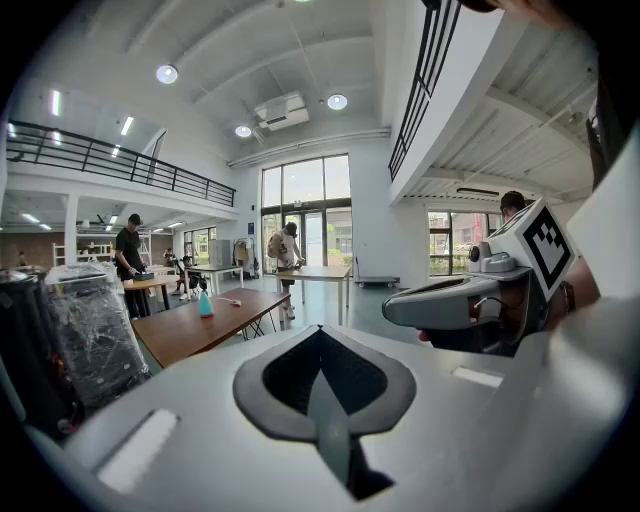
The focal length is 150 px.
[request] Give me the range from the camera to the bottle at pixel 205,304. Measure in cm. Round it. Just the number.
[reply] 71
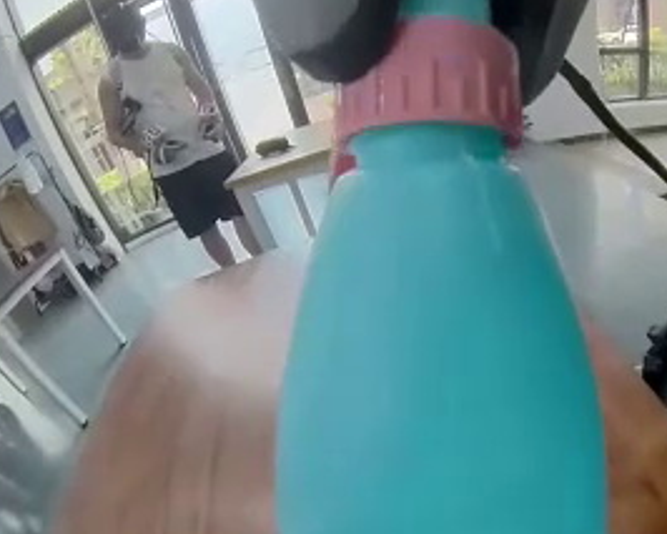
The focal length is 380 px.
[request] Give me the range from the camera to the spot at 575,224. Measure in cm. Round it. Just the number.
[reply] 191
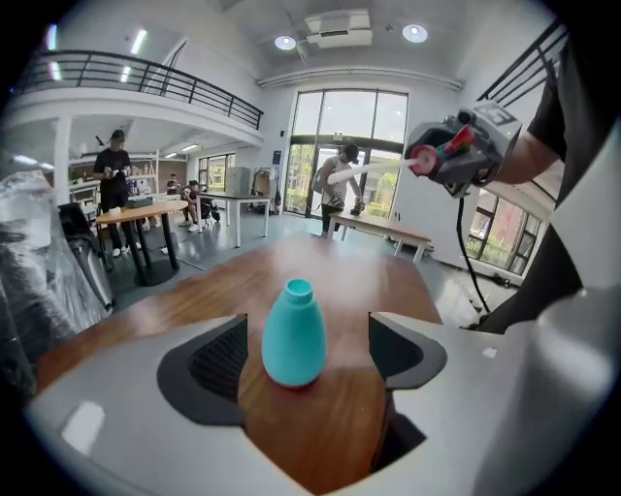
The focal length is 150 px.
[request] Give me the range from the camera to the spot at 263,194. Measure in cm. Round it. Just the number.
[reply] 449
